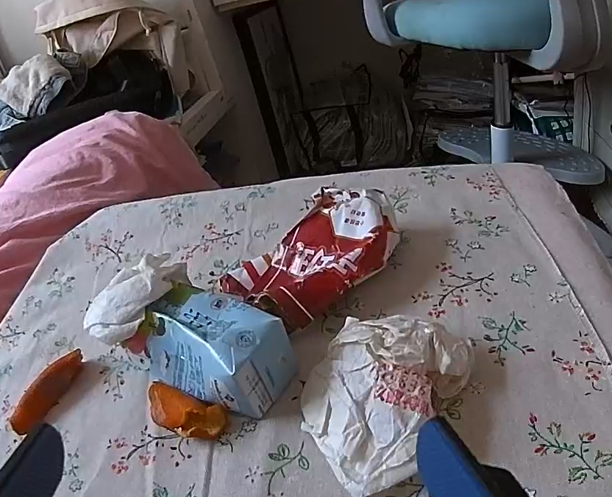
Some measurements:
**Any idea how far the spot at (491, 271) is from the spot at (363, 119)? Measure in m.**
1.058 meters.

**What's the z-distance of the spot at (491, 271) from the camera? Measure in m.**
0.292 meters.

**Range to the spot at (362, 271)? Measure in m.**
0.284 meters.

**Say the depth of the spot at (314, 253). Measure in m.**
0.316 meters.

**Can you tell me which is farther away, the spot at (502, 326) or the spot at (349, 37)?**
The spot at (349, 37).

